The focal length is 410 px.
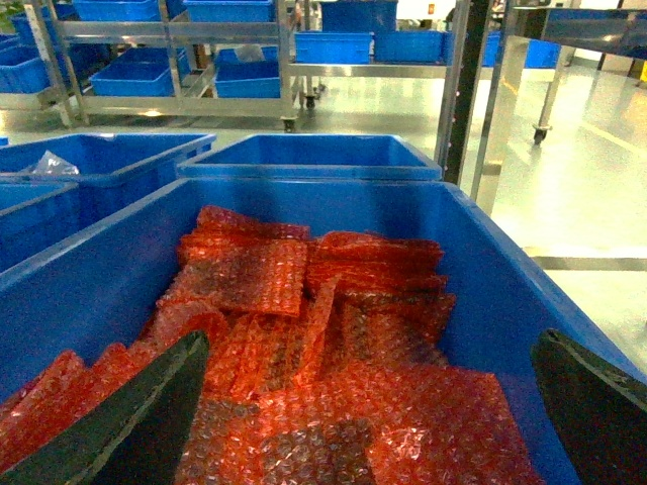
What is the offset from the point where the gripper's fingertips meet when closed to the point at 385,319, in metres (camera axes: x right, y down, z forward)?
(0.046, 0.045, 0.302)

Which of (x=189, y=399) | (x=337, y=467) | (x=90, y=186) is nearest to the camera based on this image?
(x=189, y=399)

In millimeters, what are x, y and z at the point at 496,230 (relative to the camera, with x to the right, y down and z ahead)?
(141, -18, 343)

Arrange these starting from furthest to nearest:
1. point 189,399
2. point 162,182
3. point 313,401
point 162,182, point 313,401, point 189,399

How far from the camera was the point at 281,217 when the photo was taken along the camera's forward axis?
53.3cm

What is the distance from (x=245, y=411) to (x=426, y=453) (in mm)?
114

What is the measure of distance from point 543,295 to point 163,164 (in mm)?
639

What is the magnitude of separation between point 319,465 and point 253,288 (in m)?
0.206

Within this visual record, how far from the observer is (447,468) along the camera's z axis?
208 mm

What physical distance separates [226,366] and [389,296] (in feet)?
0.618

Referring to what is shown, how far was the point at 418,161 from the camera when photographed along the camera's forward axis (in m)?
0.626

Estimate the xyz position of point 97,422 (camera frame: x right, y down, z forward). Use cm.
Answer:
(-3.8, 2.8, 6.7)

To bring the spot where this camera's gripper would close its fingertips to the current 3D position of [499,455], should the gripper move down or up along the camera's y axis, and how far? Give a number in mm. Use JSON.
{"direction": "down", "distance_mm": 88}

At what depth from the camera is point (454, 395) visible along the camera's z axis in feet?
0.835

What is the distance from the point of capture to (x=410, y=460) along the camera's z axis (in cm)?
21.3

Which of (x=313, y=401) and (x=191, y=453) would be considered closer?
(x=191, y=453)

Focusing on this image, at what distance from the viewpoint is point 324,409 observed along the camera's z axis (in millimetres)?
248

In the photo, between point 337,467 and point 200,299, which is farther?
point 200,299

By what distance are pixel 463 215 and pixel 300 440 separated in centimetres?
27.3

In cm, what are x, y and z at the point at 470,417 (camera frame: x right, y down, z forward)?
(8.4, 9.9, 24.0)

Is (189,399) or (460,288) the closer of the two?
(189,399)

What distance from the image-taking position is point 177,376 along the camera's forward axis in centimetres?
8.1

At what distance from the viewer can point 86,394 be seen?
0.771 feet

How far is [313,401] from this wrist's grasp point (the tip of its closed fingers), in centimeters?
17.2

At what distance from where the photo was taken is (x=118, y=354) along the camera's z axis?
0.272m

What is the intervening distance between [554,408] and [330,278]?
32.9 cm

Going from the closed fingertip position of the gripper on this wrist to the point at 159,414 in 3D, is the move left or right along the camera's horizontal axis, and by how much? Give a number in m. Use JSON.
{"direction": "left", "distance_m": 0.041}
